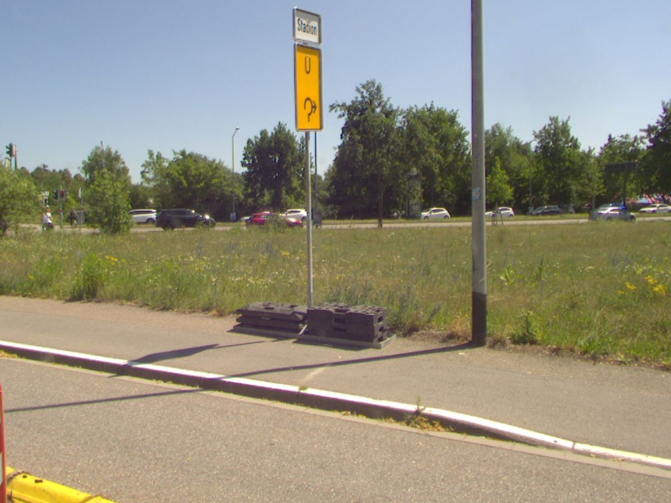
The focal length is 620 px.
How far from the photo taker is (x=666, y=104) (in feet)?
191

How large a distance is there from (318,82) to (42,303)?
5613mm

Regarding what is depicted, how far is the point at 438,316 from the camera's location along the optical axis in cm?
748

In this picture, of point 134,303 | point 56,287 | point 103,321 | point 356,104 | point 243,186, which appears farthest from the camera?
point 243,186

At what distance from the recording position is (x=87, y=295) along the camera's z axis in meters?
9.54

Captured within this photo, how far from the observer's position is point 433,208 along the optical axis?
257 feet

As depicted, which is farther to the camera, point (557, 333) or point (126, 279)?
point (126, 279)

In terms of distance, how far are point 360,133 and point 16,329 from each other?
40214 millimetres

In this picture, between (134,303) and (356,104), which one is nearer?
(134,303)

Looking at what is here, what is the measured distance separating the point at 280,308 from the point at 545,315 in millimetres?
3111

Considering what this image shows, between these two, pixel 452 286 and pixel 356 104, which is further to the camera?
pixel 356 104

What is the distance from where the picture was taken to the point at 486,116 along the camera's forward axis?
659cm

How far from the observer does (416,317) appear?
7.20 m

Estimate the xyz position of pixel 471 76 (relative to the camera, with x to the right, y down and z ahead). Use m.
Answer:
(1.38, -1.72, 6.41)

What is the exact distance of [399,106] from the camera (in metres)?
45.9

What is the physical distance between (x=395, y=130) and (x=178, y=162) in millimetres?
30702

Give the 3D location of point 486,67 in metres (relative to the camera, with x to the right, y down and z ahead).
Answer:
(1.56, -1.85, 6.57)

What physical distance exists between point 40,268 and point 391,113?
38909 mm

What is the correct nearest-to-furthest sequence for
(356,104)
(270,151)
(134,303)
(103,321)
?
(103,321) → (134,303) → (356,104) → (270,151)

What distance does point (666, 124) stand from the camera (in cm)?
5778

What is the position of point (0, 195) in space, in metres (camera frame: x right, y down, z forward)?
(-14.45, -2.28, 25.23)

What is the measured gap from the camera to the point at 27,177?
27.0m

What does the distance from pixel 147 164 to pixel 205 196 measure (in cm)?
753
